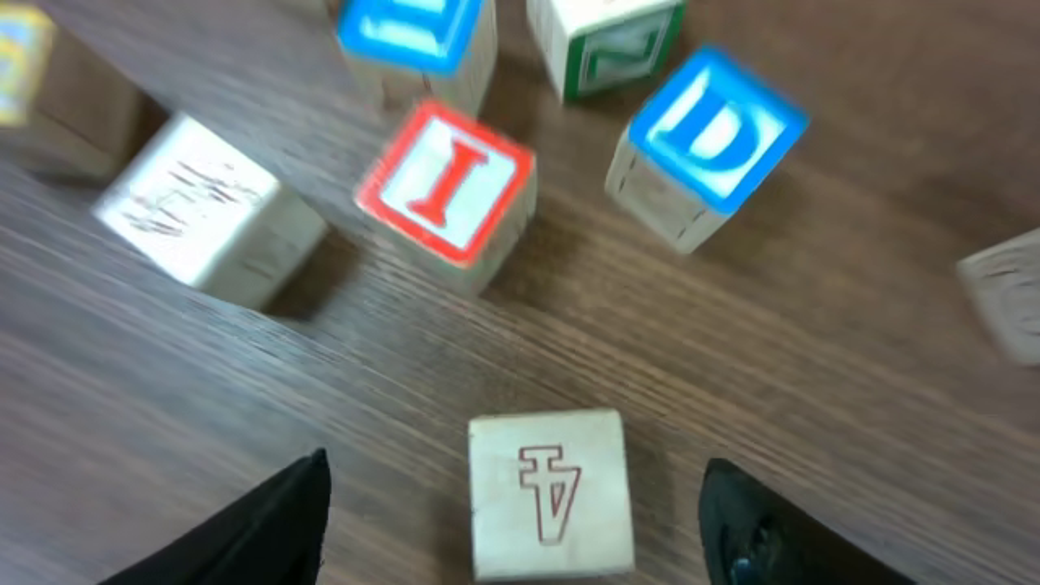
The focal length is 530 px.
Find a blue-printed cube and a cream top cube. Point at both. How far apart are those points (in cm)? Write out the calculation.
Blue-printed cube: pixel (709, 137), depth ≈ 11.4 cm
Cream top cube: pixel (192, 189), depth ≈ 11.7 cm
Difference in the image plane ≈ 11.5 cm
Depth difference = 11.7 − 11.4 = 0.3 cm
Distance = √(difference in the image plane² + depth difference²) = √(11.5² + 0.3²) = 11.5 cm
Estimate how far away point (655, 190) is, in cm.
12.4
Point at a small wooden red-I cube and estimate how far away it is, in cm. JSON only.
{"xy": [449, 187], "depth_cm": 11.4}
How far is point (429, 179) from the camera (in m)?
0.114
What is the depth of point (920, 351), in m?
0.135
